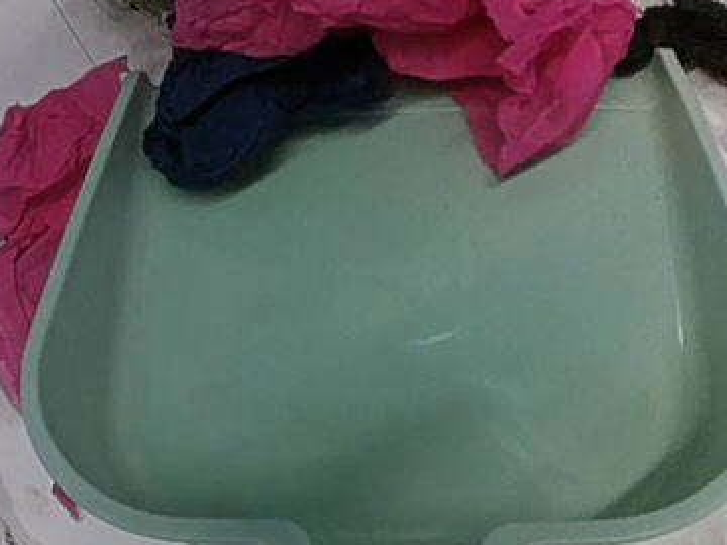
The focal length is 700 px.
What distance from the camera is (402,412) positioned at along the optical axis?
0.137m

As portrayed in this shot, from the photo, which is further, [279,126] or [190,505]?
[279,126]

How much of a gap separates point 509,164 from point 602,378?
0.168 ft

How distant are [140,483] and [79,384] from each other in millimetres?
23

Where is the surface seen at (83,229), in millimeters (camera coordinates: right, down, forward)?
(-58, -10, 138)

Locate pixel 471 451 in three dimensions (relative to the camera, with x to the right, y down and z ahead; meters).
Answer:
(0.021, 0.035, 0.132)

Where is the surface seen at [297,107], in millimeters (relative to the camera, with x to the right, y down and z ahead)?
(-15, -38, 158)

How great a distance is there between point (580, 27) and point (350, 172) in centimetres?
6.3

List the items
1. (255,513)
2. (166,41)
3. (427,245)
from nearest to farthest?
(255,513) < (427,245) < (166,41)

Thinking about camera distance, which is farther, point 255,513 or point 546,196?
point 546,196

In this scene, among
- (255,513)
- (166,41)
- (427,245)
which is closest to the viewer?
(255,513)

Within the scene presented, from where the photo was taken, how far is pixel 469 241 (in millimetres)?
154

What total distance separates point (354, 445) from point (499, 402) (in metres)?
0.030

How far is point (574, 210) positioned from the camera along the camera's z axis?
0.156 meters

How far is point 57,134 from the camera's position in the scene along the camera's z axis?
0.546 ft

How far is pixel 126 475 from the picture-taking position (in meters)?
0.131

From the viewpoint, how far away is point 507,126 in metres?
0.150

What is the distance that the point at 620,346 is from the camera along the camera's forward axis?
0.140 meters

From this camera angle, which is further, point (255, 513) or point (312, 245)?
point (312, 245)

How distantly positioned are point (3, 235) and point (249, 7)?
8.4 cm

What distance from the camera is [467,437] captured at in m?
0.134

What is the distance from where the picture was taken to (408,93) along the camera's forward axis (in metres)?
0.169

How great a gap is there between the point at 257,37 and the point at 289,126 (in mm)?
27
